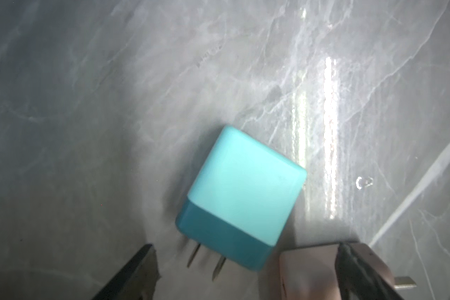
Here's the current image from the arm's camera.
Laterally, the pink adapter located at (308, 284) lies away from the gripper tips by 2.6 centimeters to the right.
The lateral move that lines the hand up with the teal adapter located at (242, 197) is 0.2 centimeters to the left.
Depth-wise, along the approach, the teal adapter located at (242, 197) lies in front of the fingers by 1.1 centimeters.
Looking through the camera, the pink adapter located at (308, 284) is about 9.9 centimeters away.
